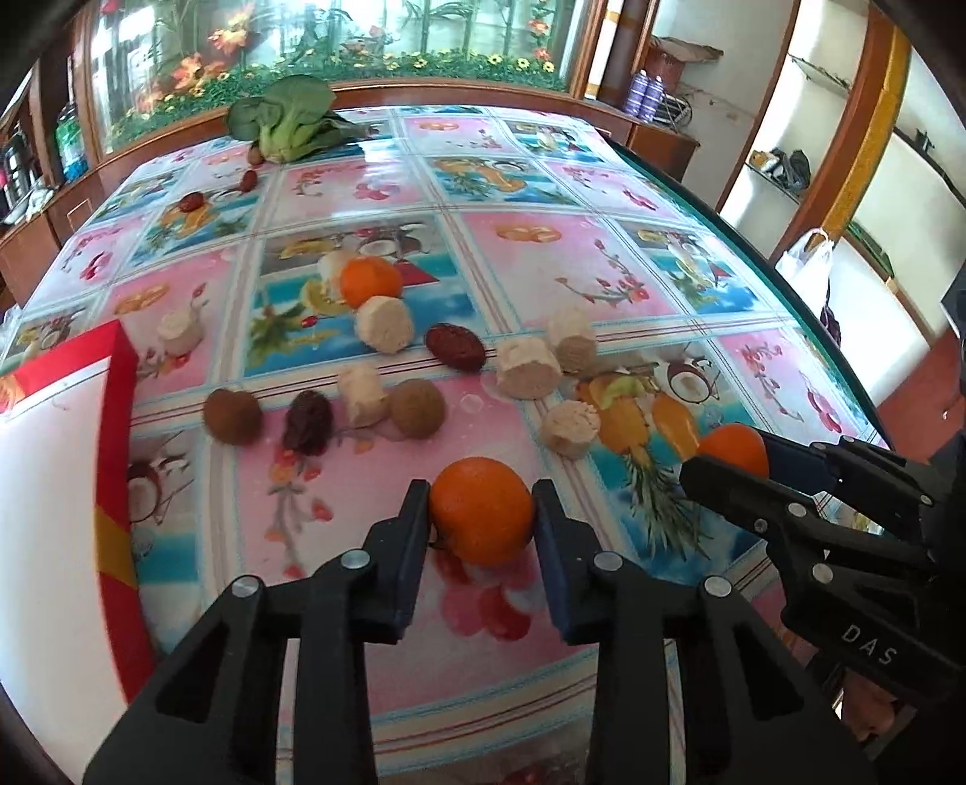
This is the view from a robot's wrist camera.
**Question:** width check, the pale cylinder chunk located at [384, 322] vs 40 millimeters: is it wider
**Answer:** no

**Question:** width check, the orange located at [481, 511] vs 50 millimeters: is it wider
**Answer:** no

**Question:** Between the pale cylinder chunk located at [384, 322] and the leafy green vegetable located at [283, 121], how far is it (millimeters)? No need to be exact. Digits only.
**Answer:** 323

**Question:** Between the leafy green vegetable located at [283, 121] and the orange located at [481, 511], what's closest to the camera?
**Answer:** orange

